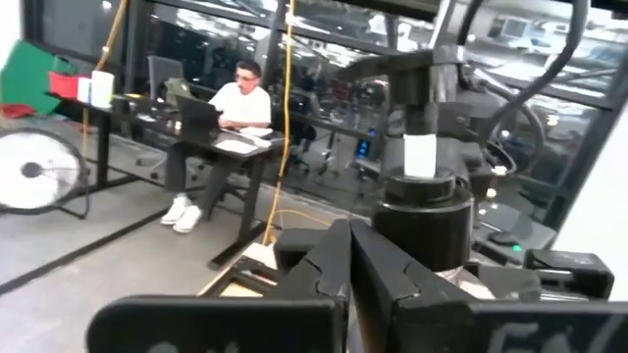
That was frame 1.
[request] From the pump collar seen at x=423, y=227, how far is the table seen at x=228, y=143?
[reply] About 6.6 feet.
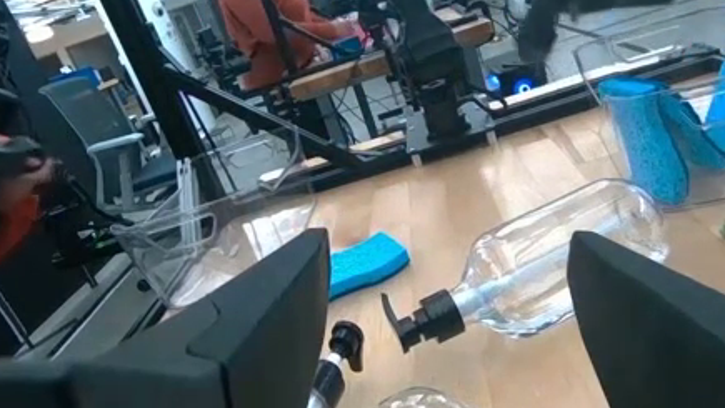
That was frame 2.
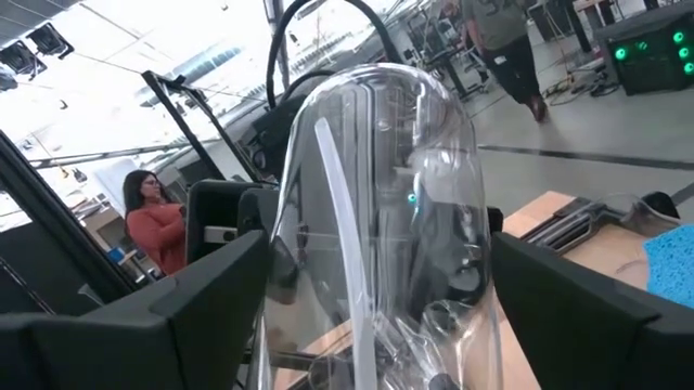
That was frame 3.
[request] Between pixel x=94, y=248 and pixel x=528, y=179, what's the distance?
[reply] roughly 9.6 feet
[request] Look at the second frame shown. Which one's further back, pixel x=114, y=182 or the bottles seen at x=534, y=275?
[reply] Pixel x=114, y=182.
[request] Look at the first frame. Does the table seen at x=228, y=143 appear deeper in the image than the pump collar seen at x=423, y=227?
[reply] yes
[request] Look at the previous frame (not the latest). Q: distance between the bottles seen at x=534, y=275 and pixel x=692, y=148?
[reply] It's about 0.7 feet.
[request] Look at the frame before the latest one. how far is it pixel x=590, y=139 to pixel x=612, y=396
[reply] Estimated: 2.0 feet.
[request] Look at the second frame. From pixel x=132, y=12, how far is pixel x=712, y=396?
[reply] They're about 2.6 feet apart.
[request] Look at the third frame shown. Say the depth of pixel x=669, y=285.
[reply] Roughly 1.2 feet.
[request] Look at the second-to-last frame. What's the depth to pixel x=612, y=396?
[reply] Depth: 0.3 feet.
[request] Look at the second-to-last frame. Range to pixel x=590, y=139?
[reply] Somewhere near 2.1 feet.
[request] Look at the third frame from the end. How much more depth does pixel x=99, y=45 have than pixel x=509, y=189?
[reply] By about 1.6 feet.
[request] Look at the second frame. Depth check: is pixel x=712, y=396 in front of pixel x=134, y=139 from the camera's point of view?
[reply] yes
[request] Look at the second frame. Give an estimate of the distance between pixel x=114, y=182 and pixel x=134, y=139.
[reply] About 1.0 feet, straight-line.
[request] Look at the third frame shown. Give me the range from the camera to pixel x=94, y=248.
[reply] Its depth is about 1.7 feet.
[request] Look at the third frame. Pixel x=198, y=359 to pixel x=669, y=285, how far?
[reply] Straight line: 1.6 feet.
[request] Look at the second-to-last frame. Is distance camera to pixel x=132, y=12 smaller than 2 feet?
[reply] no
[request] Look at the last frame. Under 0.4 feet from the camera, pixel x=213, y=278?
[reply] yes
